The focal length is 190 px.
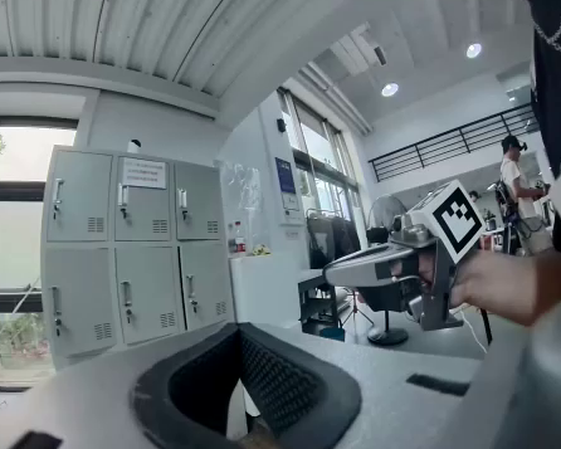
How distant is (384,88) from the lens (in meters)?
4.497

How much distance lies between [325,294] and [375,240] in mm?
946

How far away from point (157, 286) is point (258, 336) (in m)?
0.855

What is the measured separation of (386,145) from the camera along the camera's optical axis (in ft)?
17.601

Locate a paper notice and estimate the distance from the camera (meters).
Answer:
(146,174), 0.777 meters

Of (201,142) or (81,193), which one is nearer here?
(81,193)

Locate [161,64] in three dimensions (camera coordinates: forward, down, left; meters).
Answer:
(1.158, -1.430, 0.938)

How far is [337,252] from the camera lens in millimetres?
2376

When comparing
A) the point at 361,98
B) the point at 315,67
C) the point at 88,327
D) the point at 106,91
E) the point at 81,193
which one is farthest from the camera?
the point at 361,98

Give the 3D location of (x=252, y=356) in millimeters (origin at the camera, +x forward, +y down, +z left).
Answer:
(86, 69, 12)

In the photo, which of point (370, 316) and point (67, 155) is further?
point (370, 316)

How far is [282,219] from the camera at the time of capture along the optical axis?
2.118 meters

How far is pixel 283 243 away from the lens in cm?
208.8

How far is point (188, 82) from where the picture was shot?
142.8 cm

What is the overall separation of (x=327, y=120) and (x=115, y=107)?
5.070m

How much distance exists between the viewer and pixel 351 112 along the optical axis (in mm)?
5032

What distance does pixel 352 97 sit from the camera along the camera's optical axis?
4859mm

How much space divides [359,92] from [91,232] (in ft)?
20.734
